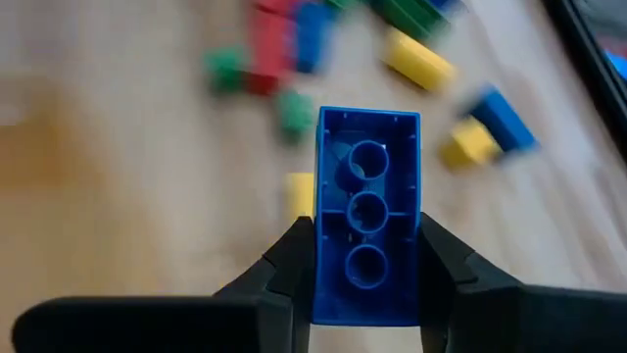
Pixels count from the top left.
Query: the depth at the spot at [3, 230]? Round it. Spell it out.
Result: Twenty-two centimetres.
Query: distance from camera to the blue block seen at [367, 230]? Round it. Spell it out.
Result: Nine centimetres.
Query: How far into the scene is the spot at [334, 17], counting from the camera? Round it. Spell it out.
Result: Thirty-one centimetres.
Query: does the spot at [460, 276] sit closer to the lens than the spot at [3, 126] does
Yes or no?
Result: Yes.
